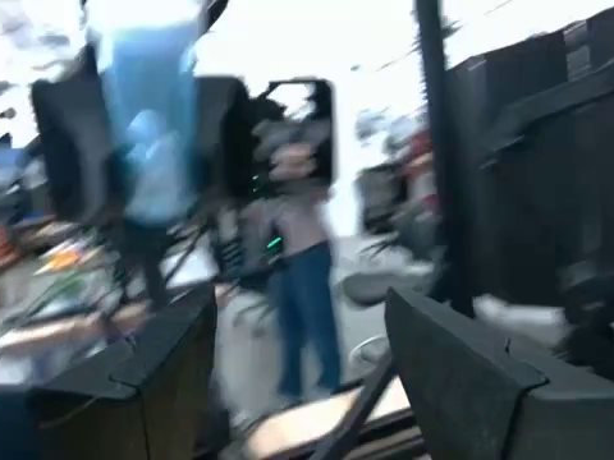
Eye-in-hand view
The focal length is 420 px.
**What is the direct line distance between point (27, 316) and the blurred bottle near (149, 115)? Roughly is fine.**
1640 millimeters

**Need depth of the blurred bottle near (149, 115) from the camera. Roughly is fine.**
180 millimeters

**please estimate depth for point (27, 316)
Roughly is fine.**
1448 millimeters

**Compare the depth of point (85, 344) and point (458, 182). Which is farther?**
point (85, 344)

